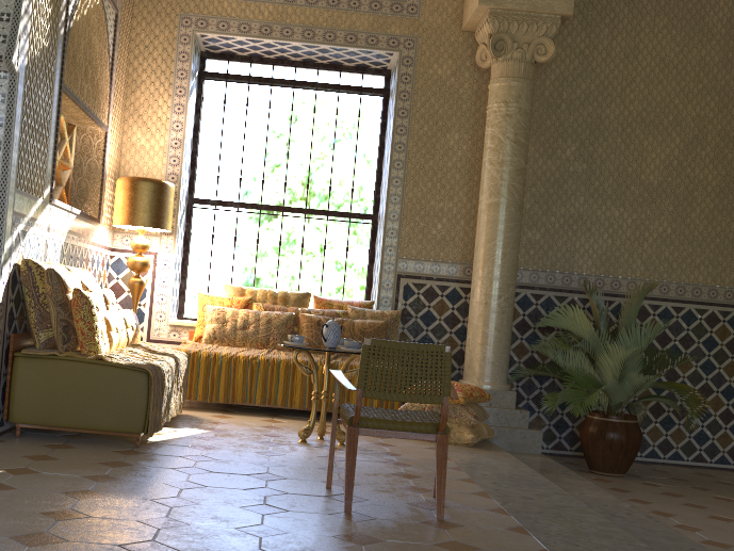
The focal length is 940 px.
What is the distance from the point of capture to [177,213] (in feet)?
41.9

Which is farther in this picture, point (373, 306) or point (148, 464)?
point (373, 306)

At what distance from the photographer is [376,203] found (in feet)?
45.9

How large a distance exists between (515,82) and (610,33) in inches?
80.3

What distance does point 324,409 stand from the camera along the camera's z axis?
9.80 meters

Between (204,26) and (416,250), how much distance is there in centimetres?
422

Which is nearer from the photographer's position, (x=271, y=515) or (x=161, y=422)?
(x=271, y=515)

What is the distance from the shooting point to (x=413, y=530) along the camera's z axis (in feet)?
20.0

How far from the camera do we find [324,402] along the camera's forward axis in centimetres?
980

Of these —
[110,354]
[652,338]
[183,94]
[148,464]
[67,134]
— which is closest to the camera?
[148,464]

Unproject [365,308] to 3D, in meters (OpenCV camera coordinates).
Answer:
(-0.02, 0.45, 12.80)

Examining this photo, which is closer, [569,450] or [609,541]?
[609,541]

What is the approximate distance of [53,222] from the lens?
371 inches

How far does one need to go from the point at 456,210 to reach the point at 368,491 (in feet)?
21.5

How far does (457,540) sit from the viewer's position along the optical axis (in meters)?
5.91

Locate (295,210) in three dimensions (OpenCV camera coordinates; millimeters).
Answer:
(-1054, -953, 13880)

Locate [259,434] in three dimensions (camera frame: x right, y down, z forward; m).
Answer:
(-1.13, 1.67, 9.83)

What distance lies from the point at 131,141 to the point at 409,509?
25.7ft

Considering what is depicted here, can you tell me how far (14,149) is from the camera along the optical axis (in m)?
7.91

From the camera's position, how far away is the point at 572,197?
1328 centimetres

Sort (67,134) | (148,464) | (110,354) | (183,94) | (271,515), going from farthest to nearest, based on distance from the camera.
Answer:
(183,94) → (67,134) → (110,354) → (148,464) → (271,515)

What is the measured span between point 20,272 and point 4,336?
65 centimetres

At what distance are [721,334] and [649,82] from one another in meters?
3.63
